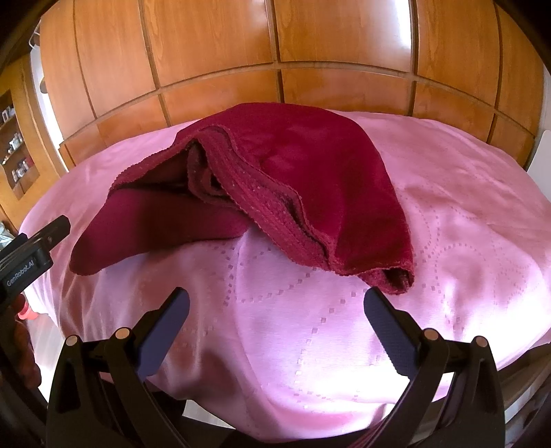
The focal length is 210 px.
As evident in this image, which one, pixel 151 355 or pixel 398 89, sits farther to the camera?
pixel 398 89

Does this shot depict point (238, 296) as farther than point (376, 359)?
Yes

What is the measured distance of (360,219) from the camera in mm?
153

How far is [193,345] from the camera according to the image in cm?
12.1

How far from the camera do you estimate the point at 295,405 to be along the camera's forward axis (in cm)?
10.3

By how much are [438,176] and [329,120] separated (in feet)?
0.598

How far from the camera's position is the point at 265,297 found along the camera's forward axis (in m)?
0.144

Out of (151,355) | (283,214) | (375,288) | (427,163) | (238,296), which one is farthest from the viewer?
(427,163)

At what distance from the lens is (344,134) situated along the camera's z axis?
0.697 ft

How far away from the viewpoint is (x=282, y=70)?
0.427m

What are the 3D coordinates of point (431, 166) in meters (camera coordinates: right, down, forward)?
(0.249, -0.102, 0.256)

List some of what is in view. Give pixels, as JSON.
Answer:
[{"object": "bed", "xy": [465, 258]}]

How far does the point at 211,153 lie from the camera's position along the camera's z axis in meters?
0.105

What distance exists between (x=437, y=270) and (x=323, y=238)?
110 millimetres

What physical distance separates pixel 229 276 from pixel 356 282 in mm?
93

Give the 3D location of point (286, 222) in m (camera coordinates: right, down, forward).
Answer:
(0.007, -0.004, 0.119)

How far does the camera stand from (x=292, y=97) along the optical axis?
0.482 meters

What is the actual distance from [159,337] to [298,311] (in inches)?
3.56
